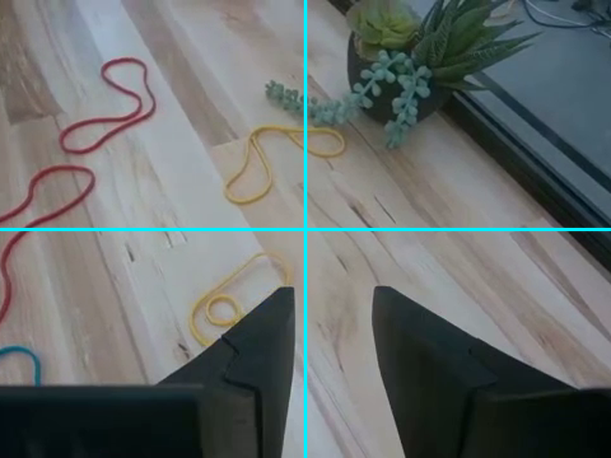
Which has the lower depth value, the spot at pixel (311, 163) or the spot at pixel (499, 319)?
The spot at pixel (499, 319), I think.
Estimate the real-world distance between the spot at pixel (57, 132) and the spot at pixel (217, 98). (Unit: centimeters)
Around 13.3 centimetres.
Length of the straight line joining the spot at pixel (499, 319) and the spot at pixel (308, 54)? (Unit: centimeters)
It's about 31.1 centimetres.
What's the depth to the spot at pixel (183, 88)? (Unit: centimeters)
Looks like 37.5 centimetres.
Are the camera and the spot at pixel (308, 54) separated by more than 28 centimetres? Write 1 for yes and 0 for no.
1
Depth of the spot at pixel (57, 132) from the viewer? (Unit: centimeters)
About 32.5 centimetres.
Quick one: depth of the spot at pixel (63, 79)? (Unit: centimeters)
The spot at pixel (63, 79) sits about 36.2 centimetres away.
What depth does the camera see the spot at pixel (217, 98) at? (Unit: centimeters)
37.2 centimetres from the camera.
